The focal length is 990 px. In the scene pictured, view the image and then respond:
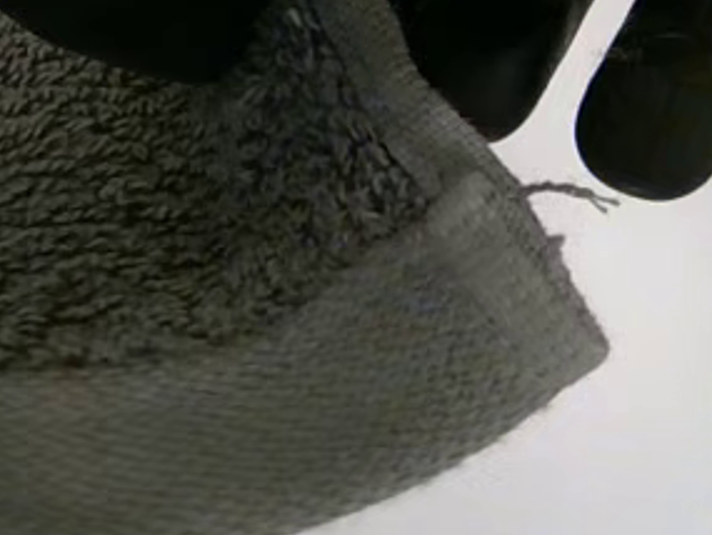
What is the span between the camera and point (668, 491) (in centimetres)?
34.1

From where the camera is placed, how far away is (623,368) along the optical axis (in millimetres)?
348

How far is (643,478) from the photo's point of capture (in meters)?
0.334

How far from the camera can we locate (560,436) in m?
0.315

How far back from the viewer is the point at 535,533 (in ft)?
0.957

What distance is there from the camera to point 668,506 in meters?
0.338

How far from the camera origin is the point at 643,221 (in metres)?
0.386

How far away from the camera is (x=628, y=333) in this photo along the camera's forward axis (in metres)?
0.357
